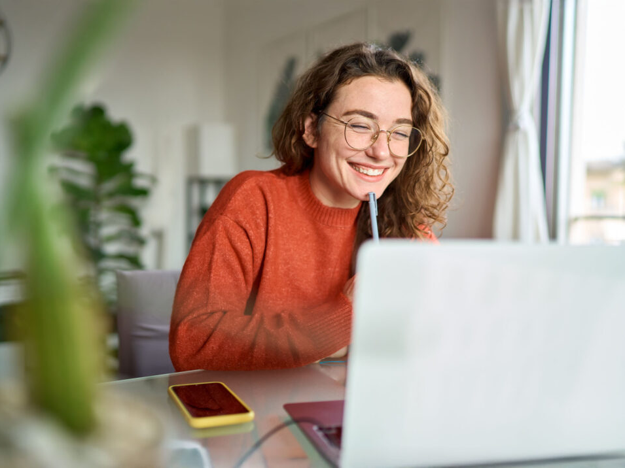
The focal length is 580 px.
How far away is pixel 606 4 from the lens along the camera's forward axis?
8.90 feet

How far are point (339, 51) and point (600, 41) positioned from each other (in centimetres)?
190

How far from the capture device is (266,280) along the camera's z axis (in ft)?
4.44

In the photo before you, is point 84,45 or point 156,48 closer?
point 84,45

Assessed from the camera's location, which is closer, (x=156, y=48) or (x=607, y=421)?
(x=607, y=421)

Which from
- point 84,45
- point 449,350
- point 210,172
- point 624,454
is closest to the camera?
point 84,45

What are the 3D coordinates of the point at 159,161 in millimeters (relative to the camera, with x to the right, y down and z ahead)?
(-1315, -622, 5074)

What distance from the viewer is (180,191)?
5.26 m

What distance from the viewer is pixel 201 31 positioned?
5.27 metres

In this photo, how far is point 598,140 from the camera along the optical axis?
9.10ft

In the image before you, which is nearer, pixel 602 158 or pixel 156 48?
pixel 602 158

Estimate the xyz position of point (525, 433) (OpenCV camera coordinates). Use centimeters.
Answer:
(22, 20, 58)

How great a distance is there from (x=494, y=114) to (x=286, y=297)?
212 centimetres

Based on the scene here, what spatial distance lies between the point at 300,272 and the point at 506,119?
79.6 inches

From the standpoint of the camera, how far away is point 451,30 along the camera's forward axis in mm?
3125

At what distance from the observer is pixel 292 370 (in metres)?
1.08

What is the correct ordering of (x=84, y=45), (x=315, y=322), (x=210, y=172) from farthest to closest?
(x=210, y=172) > (x=315, y=322) > (x=84, y=45)

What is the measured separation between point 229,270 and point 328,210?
1.02 ft

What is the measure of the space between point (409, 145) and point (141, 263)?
3.66 m

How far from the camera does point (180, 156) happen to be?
521cm

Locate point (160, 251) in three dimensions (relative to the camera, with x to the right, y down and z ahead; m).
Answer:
(-1.33, 0.16, 5.14)

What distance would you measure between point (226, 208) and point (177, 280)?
38 centimetres

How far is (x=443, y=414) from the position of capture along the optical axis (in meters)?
0.55
